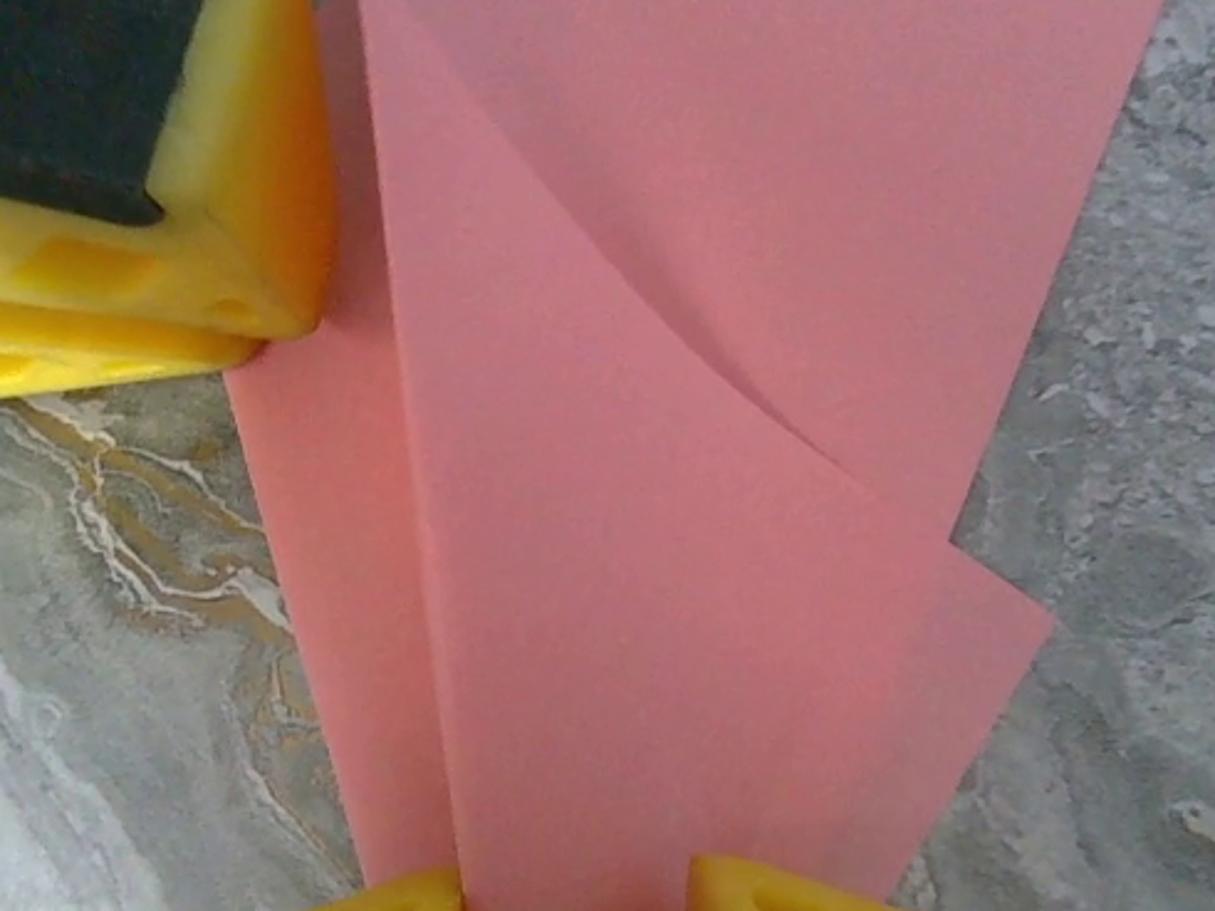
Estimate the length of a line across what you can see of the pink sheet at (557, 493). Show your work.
Actual size ~ 8.5 cm
Edges: (244, 436), (986, 572)
Apparent size = sqrt((986 - 244)**2 + (572 - 436)**2) = 754 px
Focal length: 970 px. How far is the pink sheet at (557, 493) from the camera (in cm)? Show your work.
Distance = focal length * actual size / apparent size = 970 * 8.5 / 754 = 10.9 cm
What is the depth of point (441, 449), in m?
0.112
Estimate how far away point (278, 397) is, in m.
0.113
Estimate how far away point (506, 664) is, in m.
0.106
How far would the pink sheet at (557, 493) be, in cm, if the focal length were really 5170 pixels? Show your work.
Distance = focal length * actual size / apparent size = 5170 * 8.5 / 754 = 58.3 cm
